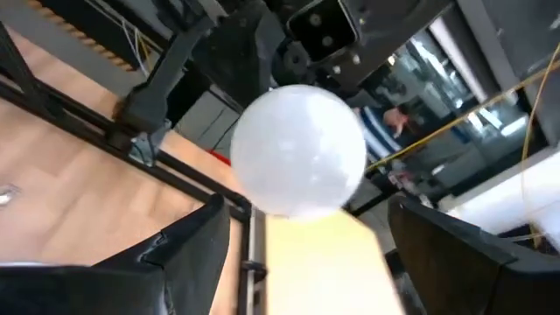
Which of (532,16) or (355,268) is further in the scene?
(532,16)

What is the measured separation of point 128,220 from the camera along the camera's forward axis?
0.566 metres

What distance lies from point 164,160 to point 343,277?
2.432 feet

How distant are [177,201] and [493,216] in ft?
14.516

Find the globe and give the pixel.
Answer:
(301, 162)

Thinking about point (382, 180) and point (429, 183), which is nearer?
point (382, 180)

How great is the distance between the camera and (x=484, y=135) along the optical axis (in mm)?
3926

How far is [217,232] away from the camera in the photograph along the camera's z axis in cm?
8.8

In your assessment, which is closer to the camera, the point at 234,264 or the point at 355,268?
the point at 234,264

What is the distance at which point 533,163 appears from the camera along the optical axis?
3.735m

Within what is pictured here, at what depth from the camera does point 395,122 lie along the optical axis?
3.132 meters

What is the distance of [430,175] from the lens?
4.303m

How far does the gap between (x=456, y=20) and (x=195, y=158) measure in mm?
3743

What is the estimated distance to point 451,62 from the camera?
3.592m

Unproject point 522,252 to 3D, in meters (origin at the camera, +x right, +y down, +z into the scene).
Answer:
(0.053, 0.021, 0.062)

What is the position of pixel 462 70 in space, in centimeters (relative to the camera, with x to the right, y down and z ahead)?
(230.3, -113.2, 361.0)

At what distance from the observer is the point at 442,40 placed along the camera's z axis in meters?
3.445

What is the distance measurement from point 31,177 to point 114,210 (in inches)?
5.64
